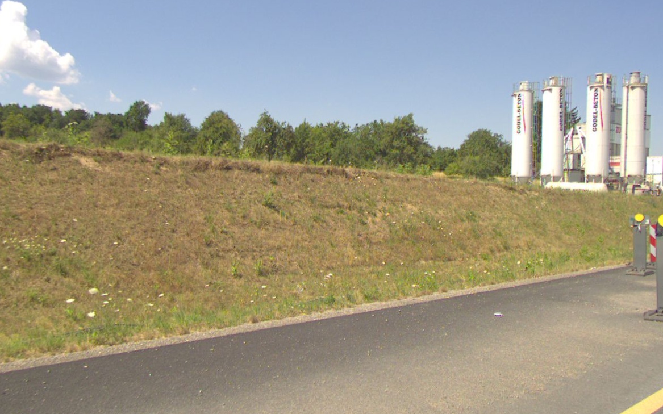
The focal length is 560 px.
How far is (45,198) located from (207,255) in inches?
136

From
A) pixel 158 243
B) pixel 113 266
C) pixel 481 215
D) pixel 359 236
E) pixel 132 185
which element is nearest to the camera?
pixel 113 266

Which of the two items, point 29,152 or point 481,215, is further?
point 481,215

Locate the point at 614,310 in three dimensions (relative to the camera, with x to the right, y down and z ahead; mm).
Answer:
(4198, 1496, 8820)

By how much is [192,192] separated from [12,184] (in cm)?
416

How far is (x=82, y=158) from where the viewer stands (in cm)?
1270

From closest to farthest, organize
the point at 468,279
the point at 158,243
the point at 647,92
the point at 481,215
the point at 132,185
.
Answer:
the point at 158,243 < the point at 132,185 < the point at 468,279 < the point at 481,215 < the point at 647,92

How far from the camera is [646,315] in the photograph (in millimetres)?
8517

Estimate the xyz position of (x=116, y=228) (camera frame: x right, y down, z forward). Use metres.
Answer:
(-4.40, 0.41, 11.19)

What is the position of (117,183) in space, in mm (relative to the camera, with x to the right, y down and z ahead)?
(-4961, -513, 12676)

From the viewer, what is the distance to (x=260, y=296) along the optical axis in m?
10.8

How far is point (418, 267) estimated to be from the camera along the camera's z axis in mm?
14783

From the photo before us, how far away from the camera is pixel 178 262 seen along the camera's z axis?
11194 mm

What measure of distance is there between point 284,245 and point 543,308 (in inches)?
251

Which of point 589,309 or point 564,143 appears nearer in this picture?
point 589,309

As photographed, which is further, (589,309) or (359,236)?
(359,236)

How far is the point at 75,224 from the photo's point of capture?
35.3ft

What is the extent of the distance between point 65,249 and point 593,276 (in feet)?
37.3

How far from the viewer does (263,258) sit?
497 inches

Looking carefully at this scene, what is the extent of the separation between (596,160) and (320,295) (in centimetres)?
7673

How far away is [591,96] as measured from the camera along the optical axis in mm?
79522

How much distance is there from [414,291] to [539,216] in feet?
50.5

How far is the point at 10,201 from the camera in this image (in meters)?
10.5
